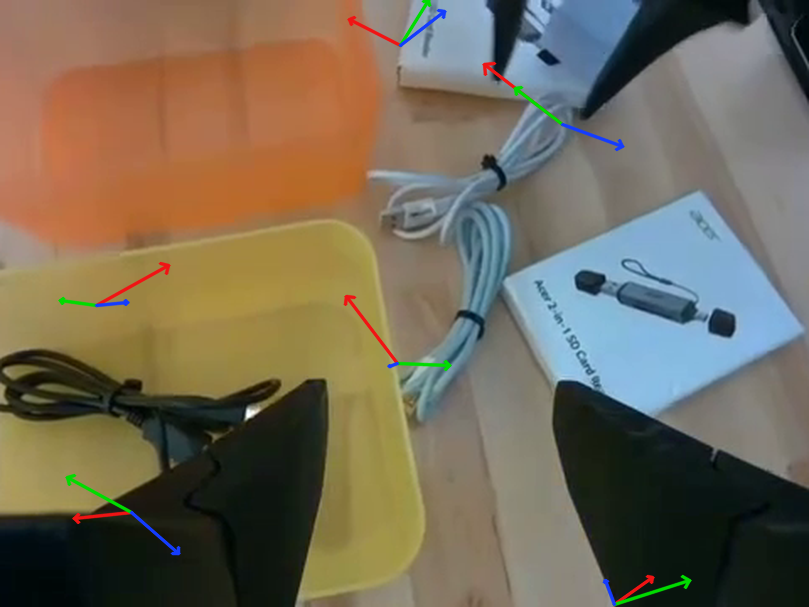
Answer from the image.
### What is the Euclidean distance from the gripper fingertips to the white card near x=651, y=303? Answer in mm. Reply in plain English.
The gap is 185 mm.

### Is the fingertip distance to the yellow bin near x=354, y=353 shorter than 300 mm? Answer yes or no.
yes

